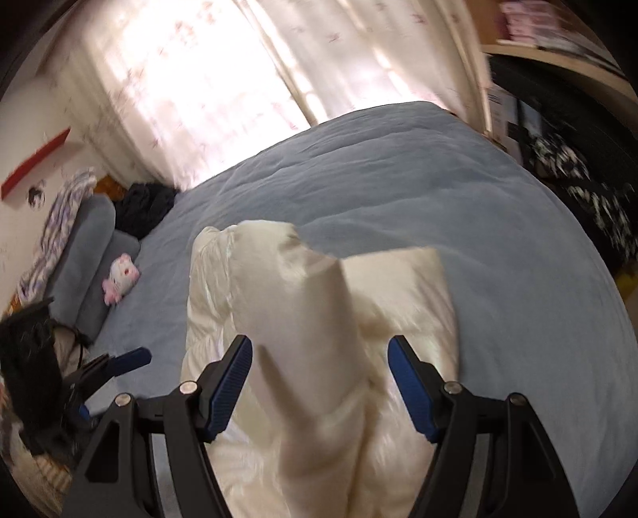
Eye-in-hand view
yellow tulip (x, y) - yellow tulip not visible
